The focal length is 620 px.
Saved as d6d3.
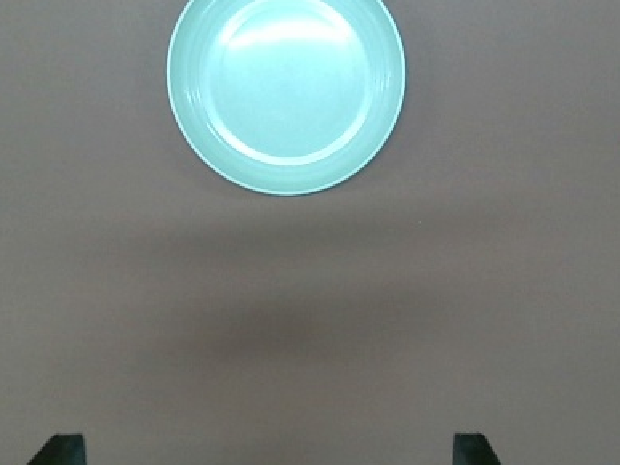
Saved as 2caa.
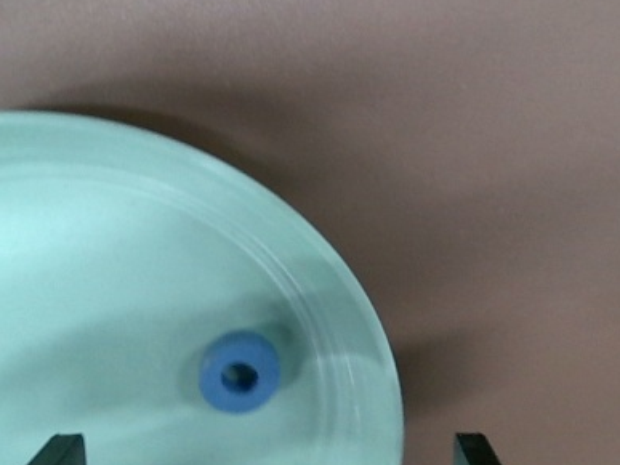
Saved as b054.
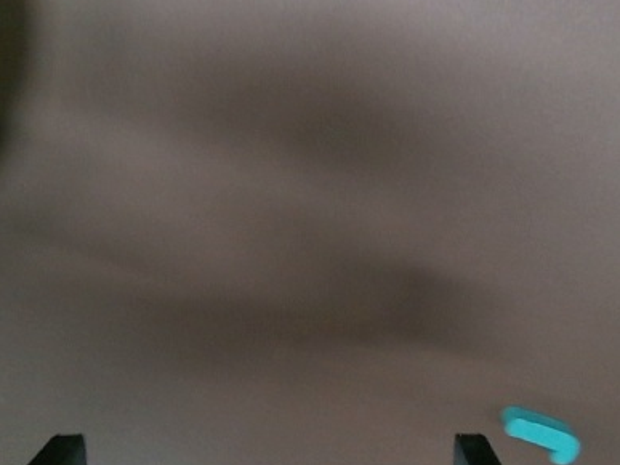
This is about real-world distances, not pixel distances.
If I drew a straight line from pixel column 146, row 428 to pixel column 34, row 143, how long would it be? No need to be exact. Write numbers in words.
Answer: twelve centimetres
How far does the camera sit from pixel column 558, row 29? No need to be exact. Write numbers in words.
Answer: nineteen centimetres
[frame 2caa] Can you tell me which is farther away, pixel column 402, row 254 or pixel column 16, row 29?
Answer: pixel column 402, row 254
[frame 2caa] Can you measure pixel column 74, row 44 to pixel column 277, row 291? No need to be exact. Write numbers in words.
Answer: nine centimetres
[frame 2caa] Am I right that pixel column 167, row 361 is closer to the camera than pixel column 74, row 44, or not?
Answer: no
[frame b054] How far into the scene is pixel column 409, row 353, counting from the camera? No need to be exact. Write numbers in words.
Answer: twenty-four centimetres
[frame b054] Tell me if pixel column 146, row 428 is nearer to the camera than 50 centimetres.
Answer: yes
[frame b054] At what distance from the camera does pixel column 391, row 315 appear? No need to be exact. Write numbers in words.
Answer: twenty-three centimetres
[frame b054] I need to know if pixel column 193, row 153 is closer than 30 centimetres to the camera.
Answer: yes
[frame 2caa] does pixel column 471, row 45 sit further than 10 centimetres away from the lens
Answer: yes
